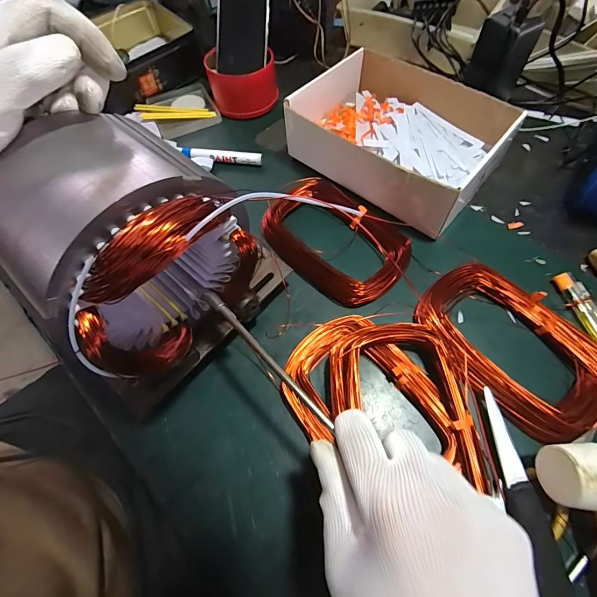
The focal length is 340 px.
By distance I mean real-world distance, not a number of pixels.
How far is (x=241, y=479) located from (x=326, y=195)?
12.73 inches

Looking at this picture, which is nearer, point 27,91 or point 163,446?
point 27,91

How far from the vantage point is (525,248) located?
0.395 m

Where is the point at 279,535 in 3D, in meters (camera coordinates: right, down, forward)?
(-0.015, 0.193, 0.290)

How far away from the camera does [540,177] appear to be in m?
0.444

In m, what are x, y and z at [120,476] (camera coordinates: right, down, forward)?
(-0.219, 0.219, 0.439)

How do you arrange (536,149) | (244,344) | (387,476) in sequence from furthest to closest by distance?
(536,149) > (244,344) > (387,476)

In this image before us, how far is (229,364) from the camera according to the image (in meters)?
0.351

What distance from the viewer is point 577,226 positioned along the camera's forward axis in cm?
40.7

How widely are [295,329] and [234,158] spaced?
0.889ft

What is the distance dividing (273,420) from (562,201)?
44.7cm

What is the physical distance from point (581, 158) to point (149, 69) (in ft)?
2.106

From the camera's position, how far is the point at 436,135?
43.9 centimetres

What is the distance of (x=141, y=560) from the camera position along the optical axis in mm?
392

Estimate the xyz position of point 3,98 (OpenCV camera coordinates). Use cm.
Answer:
(-16.1, -11.0, 18.4)

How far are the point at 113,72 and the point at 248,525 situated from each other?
356 millimetres

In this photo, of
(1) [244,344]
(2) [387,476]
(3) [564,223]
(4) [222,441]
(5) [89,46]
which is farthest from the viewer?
(3) [564,223]

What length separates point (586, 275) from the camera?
373 millimetres

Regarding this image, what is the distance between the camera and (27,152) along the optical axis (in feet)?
0.695

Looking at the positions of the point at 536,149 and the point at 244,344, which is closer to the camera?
the point at 244,344

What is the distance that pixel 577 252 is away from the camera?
0.390m

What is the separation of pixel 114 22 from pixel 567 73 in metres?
0.732

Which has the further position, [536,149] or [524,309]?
[536,149]
